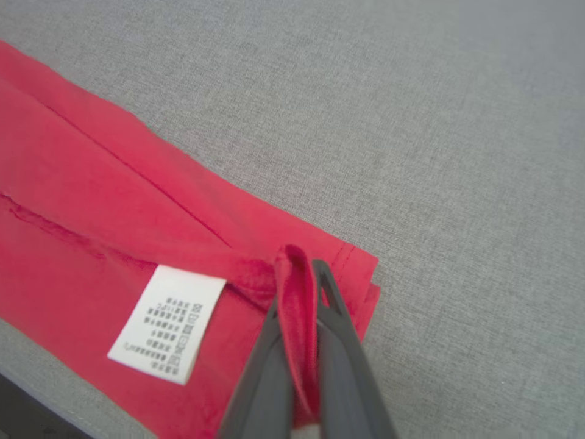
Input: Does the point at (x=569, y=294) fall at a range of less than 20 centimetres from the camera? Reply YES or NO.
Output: YES.
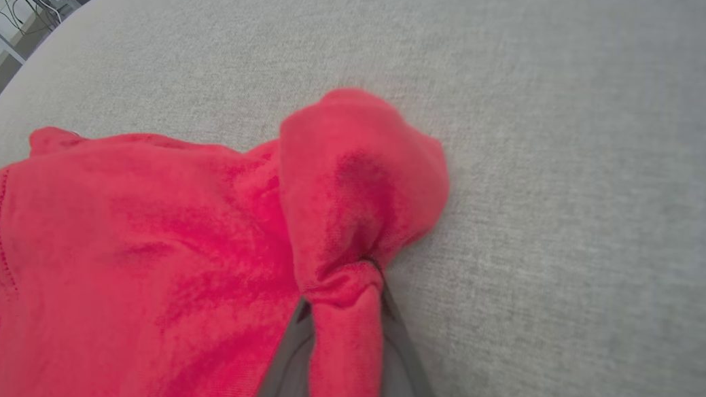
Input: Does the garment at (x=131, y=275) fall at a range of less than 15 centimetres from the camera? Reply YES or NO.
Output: YES.
